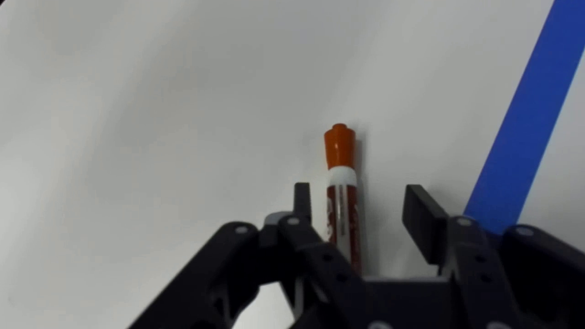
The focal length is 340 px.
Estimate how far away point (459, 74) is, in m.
0.202
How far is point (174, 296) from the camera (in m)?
0.087
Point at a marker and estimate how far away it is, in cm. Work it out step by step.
Pixel: (340, 136)
Opposite edges: (327, 200), (357, 198)
Size in the image = √((357 − 327)² + (200 − 198)²) = 30 px
Physical size ≈ 1.6 cm
Distance = focal length × physical size / size in the image = 340 × 1.6 / 30 = 18.1 cm
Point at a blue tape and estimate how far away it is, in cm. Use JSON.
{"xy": [510, 167], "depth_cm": 17.8}
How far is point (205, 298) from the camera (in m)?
0.086
